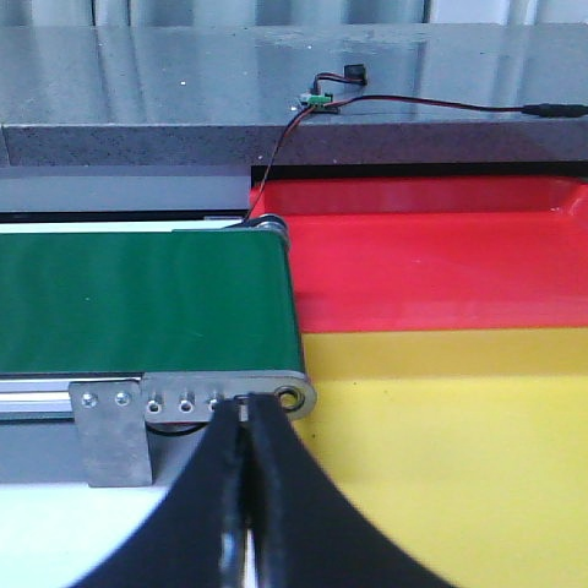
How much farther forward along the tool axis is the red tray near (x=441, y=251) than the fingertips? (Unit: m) about 0.404 meters
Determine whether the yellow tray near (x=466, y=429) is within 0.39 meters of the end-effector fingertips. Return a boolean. true
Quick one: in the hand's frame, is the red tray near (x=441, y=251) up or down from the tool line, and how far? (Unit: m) down by 0.090 meters
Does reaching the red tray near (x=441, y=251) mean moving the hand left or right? right
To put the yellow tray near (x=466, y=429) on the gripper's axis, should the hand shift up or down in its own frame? down
